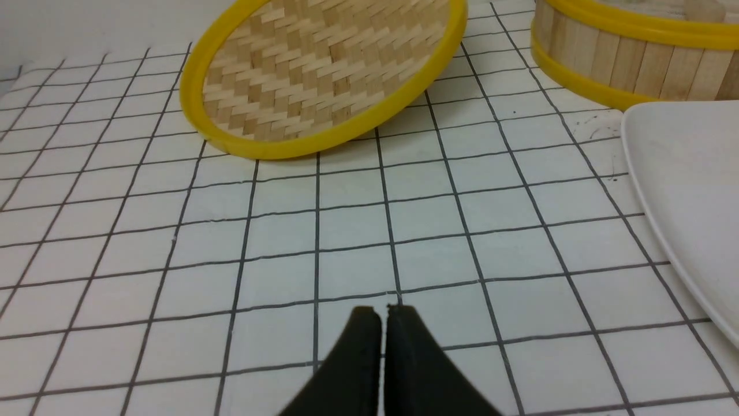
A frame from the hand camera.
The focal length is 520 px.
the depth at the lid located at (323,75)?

461 mm

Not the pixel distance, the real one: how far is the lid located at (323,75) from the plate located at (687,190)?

295 mm

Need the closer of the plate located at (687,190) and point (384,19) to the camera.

the plate located at (687,190)

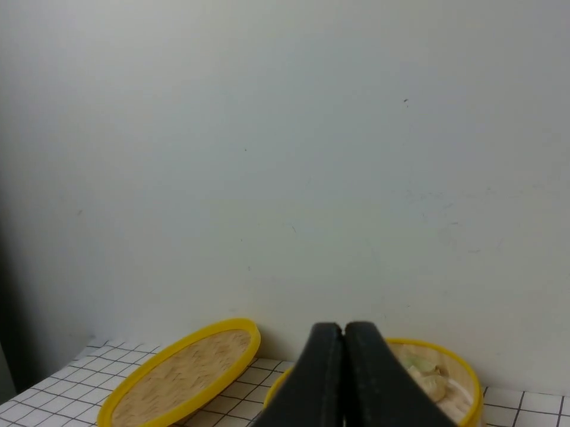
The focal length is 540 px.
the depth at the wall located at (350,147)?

724 mm

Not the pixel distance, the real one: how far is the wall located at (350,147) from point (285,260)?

221 mm

